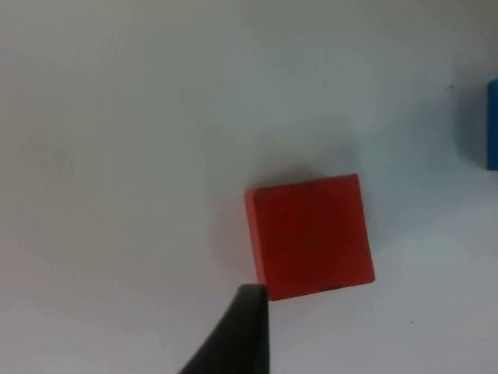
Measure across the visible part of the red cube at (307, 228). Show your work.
Real span ≈ 4.8 cm
Endpoints: (300, 183), (318, 292)
Span in pixels = sqrt((318 - 300)^2 + (292 - 183)^2) = 110 px
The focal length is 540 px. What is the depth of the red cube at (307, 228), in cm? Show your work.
Depth = focal length * real span / span in pixels = 540 * 4.8 / 110 = 23.6 cm
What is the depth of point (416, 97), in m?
0.295
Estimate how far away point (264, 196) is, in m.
0.233
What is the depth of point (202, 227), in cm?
27.7
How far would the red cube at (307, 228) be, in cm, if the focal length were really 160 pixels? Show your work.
Depth = focal length * real span / span in pixels = 160 * 4.8 / 110 = 7.0 cm
